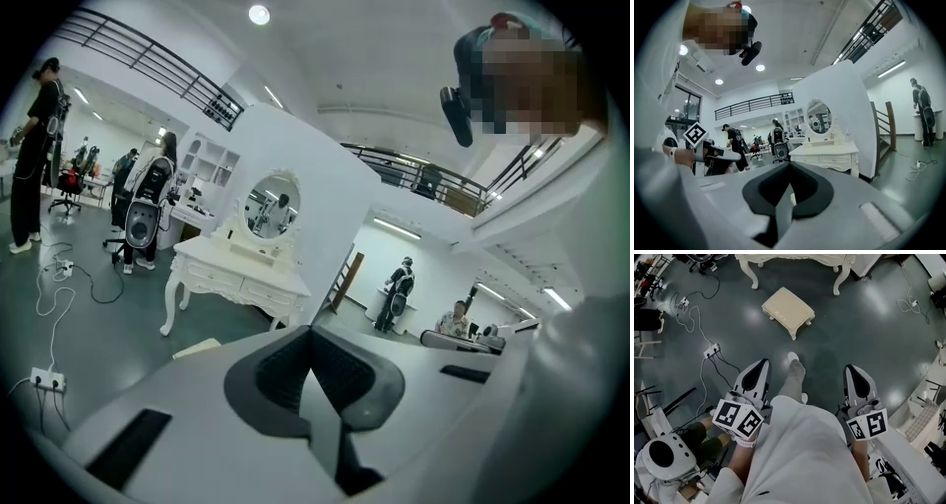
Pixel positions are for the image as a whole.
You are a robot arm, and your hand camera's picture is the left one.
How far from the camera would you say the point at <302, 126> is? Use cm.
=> 182.4
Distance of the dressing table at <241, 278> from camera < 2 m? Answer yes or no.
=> yes
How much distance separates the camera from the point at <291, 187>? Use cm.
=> 123.4
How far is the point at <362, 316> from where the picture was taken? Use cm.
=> 315.5
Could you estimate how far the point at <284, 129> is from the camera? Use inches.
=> 77.1
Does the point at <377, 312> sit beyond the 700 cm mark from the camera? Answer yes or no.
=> no
